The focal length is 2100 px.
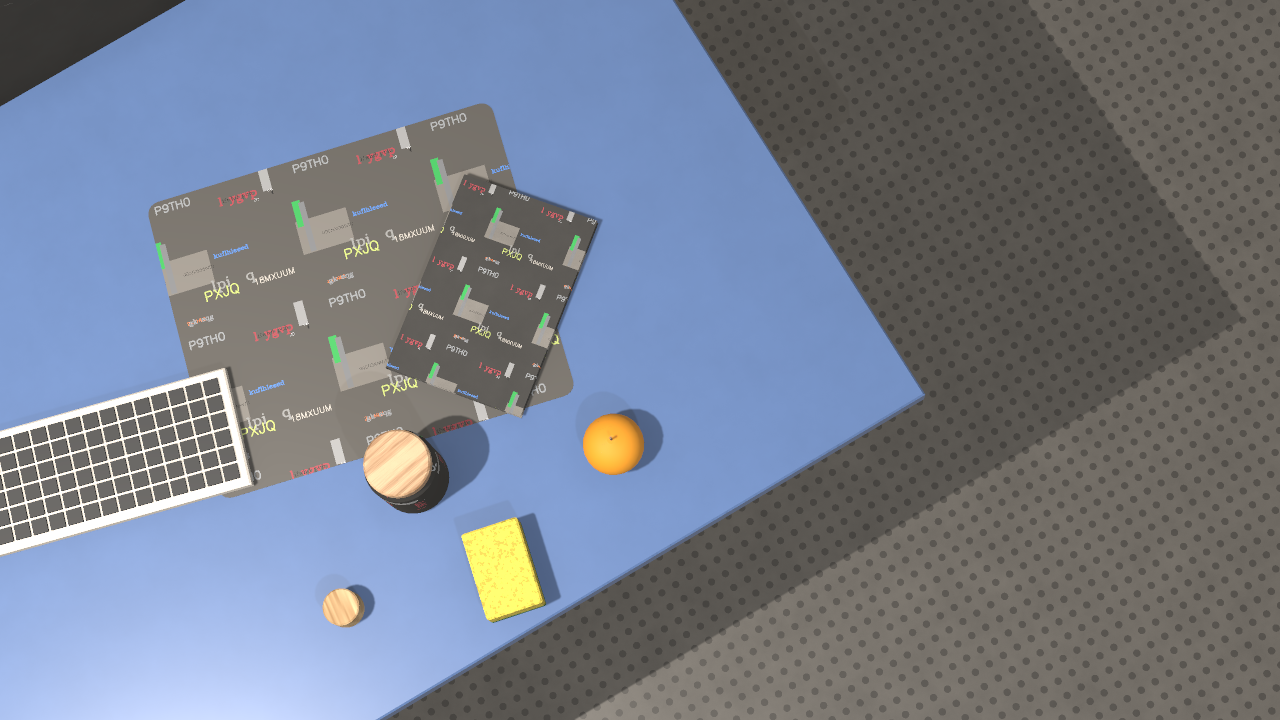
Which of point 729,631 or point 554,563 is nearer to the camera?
point 554,563

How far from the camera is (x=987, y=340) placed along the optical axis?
302.2 centimetres

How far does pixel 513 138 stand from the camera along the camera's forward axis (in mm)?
2281

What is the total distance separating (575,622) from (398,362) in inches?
33.52

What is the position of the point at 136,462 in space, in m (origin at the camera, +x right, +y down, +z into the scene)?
(-0.530, 0.108, 2.216)

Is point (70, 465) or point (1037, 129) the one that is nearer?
point (70, 465)

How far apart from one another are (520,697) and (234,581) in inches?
32.97

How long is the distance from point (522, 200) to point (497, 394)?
213 mm

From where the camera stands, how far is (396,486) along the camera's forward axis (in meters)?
2.098

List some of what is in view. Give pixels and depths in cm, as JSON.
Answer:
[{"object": "book", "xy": [492, 295], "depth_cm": 223.6}, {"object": "cylinder", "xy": [343, 608], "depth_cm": 215.6}]

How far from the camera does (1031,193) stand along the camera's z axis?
3062 millimetres

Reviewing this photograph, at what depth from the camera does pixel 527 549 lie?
2.161 meters

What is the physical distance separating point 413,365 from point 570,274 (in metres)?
0.192

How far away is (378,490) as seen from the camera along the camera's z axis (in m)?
2.099

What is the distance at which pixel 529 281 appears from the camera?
2236 millimetres

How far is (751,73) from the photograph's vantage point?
10.265ft

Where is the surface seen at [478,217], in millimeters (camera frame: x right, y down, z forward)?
(-173, -153, 2255)
